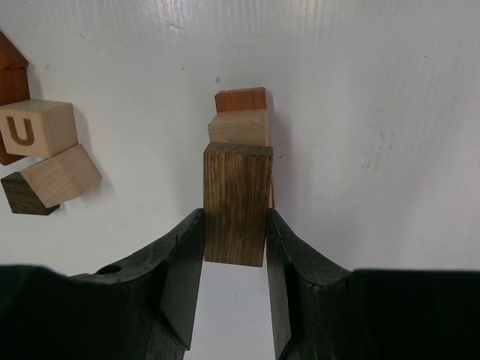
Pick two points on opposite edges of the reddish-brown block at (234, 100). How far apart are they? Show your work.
Actual size ≈ 3.0 cm
Endpoints: (215, 102), (265, 97)
Size in pixels = √((265 - 215)² + (102 - 97)²) = 50 px
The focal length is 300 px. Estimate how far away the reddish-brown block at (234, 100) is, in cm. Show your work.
Depth = focal length · actual size / size in pixels = 300 · 3.0 / 50 = 18.0 cm
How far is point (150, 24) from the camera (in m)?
0.173
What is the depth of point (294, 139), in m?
0.195
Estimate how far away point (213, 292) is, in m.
0.260
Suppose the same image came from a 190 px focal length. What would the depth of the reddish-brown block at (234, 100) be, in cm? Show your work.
Depth = focal length · actual size / size in pixels = 190 · 3.0 / 50 = 11.4 cm
